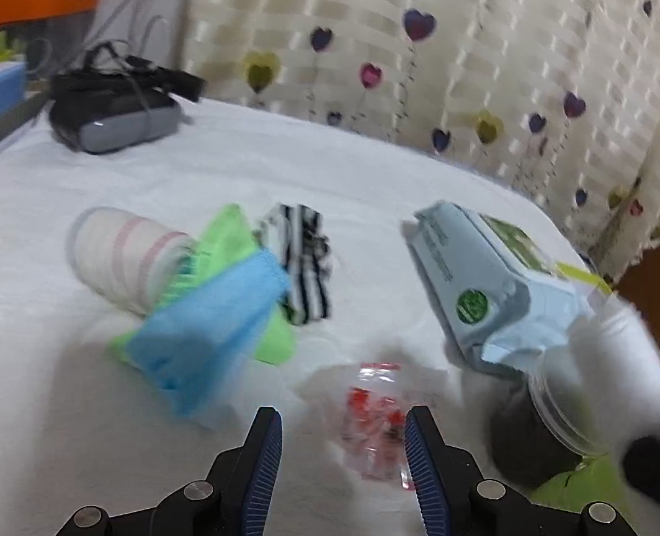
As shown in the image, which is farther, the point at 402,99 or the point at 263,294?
the point at 402,99

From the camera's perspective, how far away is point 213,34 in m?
0.48

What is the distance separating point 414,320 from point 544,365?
4.01 inches

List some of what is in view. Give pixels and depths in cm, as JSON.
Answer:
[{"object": "green cloth", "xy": [224, 232], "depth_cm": 19.1}, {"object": "blue cloth", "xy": [212, 331], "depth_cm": 15.4}, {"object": "black-and-white striped sock", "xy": [305, 263], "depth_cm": 21.6}, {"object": "rolled pink-striped cloth", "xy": [119, 257], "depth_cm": 16.7}]

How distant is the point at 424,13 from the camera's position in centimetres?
57.3

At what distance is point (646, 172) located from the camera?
0.75 m

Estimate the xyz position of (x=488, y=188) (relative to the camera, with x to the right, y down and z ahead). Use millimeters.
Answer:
(238, -126, 539)

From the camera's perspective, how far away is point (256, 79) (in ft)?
1.87

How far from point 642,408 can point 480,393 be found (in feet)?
0.47

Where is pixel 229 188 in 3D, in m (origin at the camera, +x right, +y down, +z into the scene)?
(-0.087, -0.070, 0.319)

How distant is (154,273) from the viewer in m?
0.17

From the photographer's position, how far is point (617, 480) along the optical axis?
118 mm

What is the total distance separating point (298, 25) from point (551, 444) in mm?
632

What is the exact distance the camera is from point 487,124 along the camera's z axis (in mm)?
716

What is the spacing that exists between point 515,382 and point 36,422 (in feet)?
0.94

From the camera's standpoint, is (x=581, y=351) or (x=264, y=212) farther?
(x=264, y=212)

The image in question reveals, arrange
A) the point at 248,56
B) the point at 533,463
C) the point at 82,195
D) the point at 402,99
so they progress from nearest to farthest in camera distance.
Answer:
the point at 533,463 → the point at 82,195 → the point at 248,56 → the point at 402,99

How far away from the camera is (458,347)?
0.813 ft
